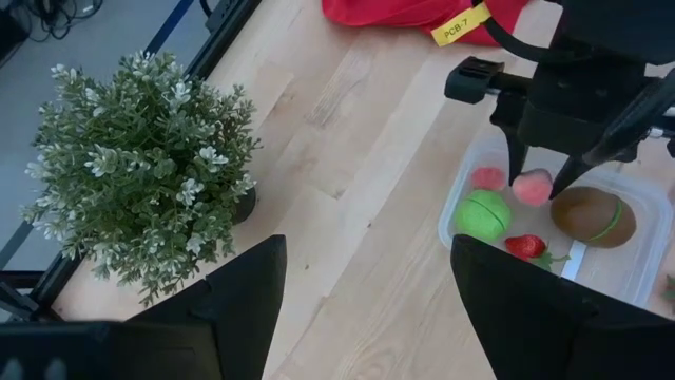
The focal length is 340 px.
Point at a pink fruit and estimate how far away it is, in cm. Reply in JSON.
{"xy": [533, 187], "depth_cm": 30.2}
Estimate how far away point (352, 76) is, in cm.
42.9
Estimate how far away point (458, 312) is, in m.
0.345
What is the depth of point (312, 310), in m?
0.374
